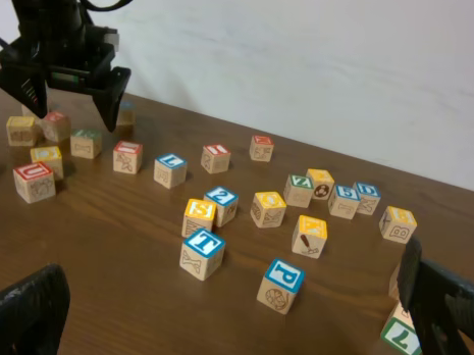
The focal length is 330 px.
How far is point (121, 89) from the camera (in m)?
0.379
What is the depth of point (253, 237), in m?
0.372
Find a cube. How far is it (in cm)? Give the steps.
Position in the image: (219, 195)
Edge pixels: (216, 186), (230, 219)
Size in pixels = √((230 − 216)² + (219 − 186)²) = 36 px
Actual size ≈ 4.1 cm
Depth = focal length × actual size ÷ size in pixels = 330 × 4.1 ÷ 36 = 37.6 cm
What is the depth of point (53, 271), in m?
0.085
